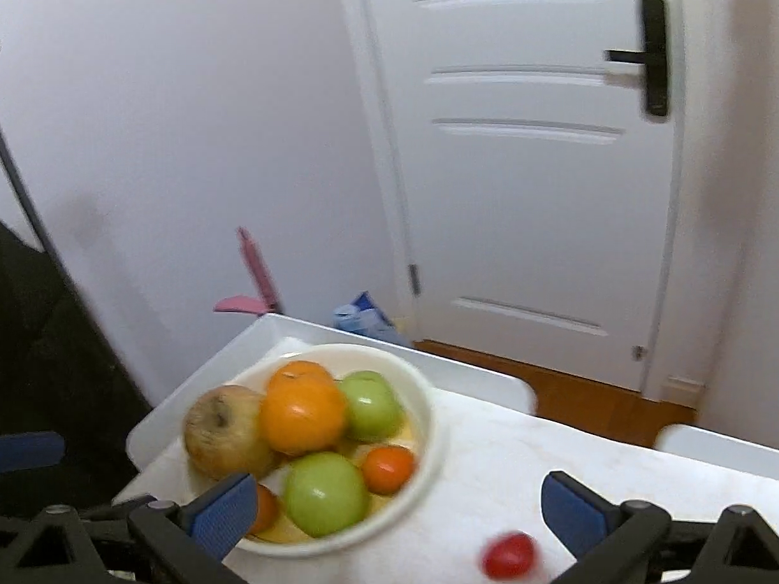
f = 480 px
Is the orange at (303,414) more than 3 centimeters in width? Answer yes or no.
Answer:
Yes.
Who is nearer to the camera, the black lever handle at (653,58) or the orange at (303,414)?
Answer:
orange
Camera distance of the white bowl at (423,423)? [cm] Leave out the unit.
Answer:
35.3
